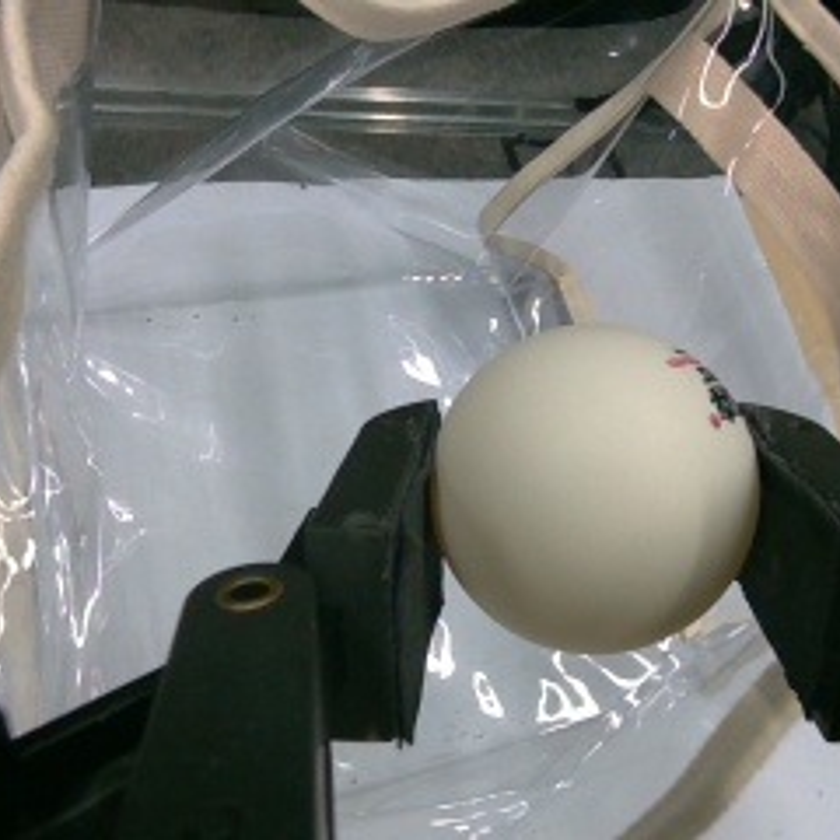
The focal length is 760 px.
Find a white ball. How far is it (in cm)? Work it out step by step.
Position in the image: (596, 484)
Opposite edges: (435, 490), (757, 490)
Apparent size = 757 - 435 = 322 px
Physical size ~ 3.6 cm
Distance = focal length * physical size / apparent size = 760 * 3.6 / 322 = 8.5 cm
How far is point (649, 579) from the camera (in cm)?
8.0
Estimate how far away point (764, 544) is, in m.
0.09
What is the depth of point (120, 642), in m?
0.27
